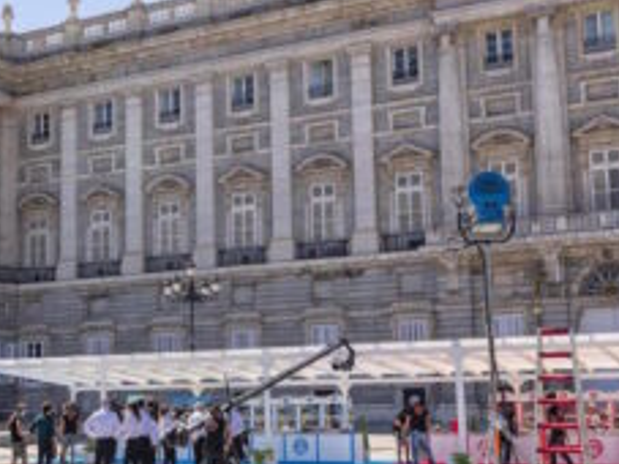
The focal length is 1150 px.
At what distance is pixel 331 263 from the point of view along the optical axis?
1735 inches

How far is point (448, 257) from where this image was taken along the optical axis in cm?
4105

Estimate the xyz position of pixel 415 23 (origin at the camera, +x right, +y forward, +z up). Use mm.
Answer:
(3952, 44215, 7876)

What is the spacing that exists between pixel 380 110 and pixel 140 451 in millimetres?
25879

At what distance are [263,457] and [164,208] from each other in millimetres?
21864

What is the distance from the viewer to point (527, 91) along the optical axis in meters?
42.3

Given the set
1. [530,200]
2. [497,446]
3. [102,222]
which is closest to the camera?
[497,446]

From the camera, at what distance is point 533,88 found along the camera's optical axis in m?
42.1

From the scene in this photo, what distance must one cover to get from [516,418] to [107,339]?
84.2ft

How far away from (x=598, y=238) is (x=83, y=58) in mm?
23889

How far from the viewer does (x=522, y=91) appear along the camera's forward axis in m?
42.3

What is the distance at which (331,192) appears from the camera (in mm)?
45382

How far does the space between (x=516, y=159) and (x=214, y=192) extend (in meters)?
12.5

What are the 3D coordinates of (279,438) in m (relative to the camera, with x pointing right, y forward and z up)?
(-0.80, 29.78, -5.36)

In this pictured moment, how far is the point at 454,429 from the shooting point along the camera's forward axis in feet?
102

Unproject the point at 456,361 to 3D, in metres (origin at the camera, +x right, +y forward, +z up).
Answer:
(3.37, 26.93, -3.00)

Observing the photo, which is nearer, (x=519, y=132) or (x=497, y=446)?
(x=497, y=446)

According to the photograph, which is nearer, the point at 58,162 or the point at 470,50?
the point at 470,50

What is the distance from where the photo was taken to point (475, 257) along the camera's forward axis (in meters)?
40.9

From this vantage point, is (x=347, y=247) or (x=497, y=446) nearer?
(x=497, y=446)

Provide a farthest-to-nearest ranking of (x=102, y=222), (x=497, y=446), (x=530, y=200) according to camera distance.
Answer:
(x=102, y=222) → (x=530, y=200) → (x=497, y=446)

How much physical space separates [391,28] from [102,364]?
19785 mm

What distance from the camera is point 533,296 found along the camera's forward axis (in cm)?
4016
